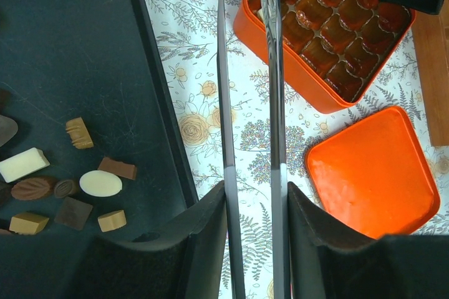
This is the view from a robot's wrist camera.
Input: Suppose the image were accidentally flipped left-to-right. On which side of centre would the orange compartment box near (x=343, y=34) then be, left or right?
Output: Left.
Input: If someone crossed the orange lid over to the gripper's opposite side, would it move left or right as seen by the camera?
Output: Left.
